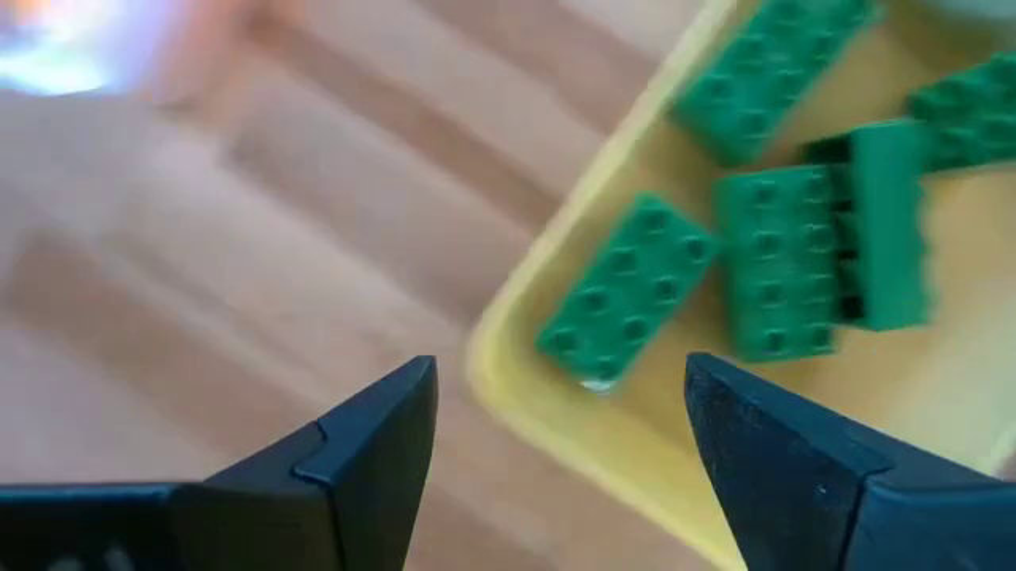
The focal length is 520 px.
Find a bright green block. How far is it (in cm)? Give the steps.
Pixel: (877, 156)
Opposite edges: (862, 128), (900, 327)
Apparent span = √((900 - 862)² + (327 - 128)²) = 203 px
Actual span ≈ 6.3 cm
Distance from the camera = focal length · actual span / apparent span = 520 · 6.3 / 203 = 16.1 cm
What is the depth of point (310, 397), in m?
0.195
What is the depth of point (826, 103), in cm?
18.6
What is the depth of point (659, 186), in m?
0.189
